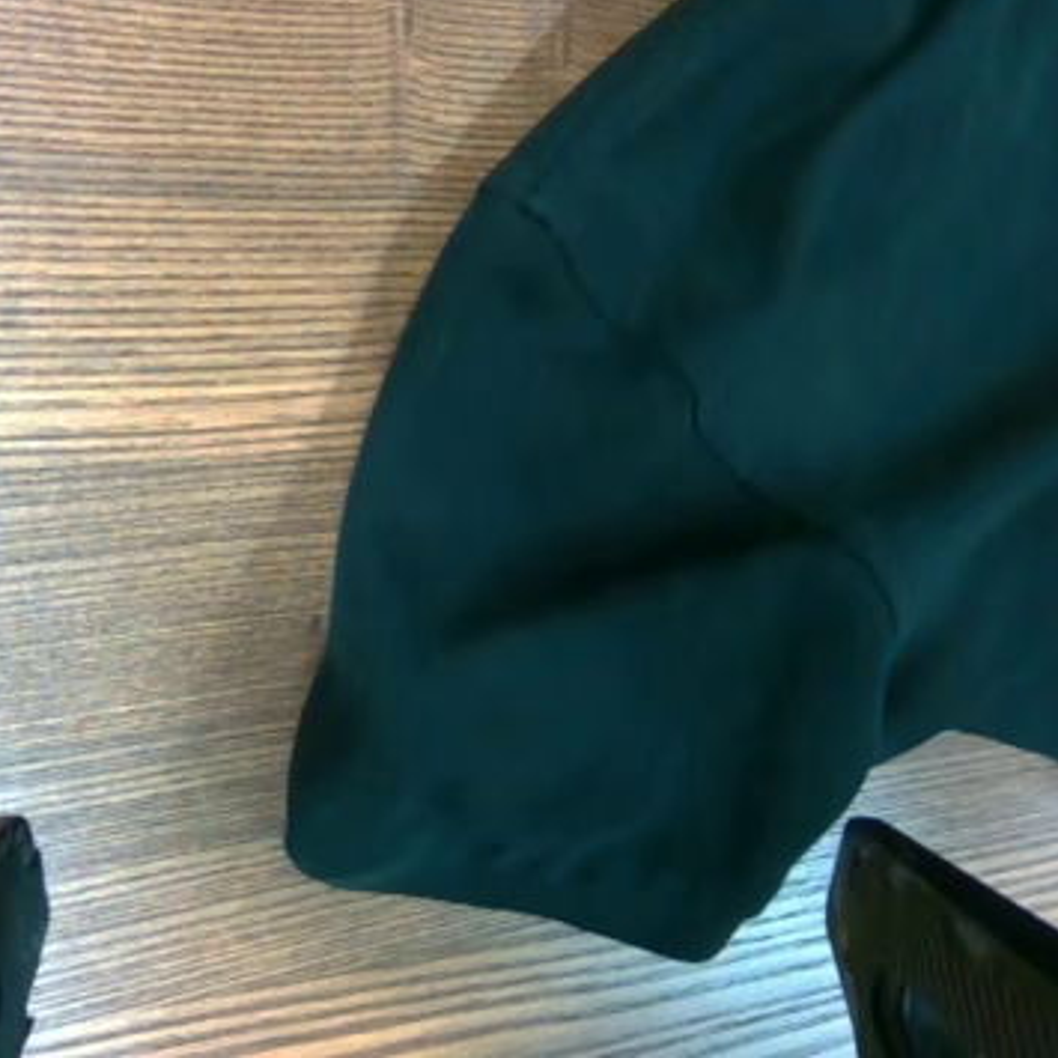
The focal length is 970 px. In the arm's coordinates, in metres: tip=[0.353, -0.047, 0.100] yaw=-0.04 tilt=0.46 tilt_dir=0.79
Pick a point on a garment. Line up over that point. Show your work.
Garment: at (877, 451)
Where the gripper would land: (267, 621)
Gap right in the image: about 0.156 m
Gap up in the image: about 0.034 m
Image right, in the arm's axes = (cos(yaw), sin(yaw)) = (cos(-0.04), sin(-0.04)) = (0.999, -0.040)
Image up, in the arm's axes = (-sin(yaw), cos(yaw)) = (0.040, 0.999)
Move = gap right * image right + gap up * image up = 0.156 * (0.999, -0.040) + 0.034 * (0.040, 0.999) = (0.157, 0.028) m
Goal = tip + move = (0.353, -0.047) + (0.157, 0.028) = (0.510, -0.019) m
Length of the move = sqrt(0.157^2 + 0.028^2) = 0.159 m
Lined up before moving (within 0.02 m)? 0.159 >= 0.02, so no
